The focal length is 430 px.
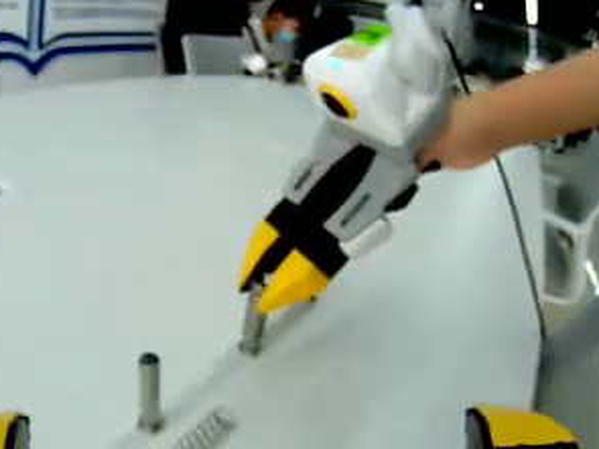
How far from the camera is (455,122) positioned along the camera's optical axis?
0.881ft

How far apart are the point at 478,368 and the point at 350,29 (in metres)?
2.39

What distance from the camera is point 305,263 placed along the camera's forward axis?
0.26 meters

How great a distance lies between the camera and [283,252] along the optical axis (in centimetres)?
29.2

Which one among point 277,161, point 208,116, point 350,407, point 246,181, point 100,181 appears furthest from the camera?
point 208,116

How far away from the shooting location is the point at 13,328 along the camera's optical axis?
0.26 m

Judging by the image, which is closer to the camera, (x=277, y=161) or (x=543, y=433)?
(x=543, y=433)

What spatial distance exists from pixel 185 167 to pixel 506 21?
5330 millimetres

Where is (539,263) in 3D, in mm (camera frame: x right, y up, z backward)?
(342, -55, -543)

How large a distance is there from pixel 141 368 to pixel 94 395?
0.07 meters

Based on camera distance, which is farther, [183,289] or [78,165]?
[78,165]

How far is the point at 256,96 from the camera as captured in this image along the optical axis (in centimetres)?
121.9

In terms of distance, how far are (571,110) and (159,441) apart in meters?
0.35

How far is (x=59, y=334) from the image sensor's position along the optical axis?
27.4 cm

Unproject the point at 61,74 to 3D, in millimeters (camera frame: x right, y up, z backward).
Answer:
(-1316, 855, -2051)

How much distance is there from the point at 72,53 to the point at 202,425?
2433mm

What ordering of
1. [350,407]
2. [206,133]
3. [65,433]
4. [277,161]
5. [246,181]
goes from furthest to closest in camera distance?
[206,133]
[277,161]
[246,181]
[350,407]
[65,433]

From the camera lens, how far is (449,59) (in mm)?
242

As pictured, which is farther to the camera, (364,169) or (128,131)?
(128,131)

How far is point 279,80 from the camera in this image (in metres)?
1.59

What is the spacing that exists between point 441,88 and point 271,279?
16.7 cm

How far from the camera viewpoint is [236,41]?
1.61 metres

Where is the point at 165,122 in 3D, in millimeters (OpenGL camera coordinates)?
(-267, 206, -820)
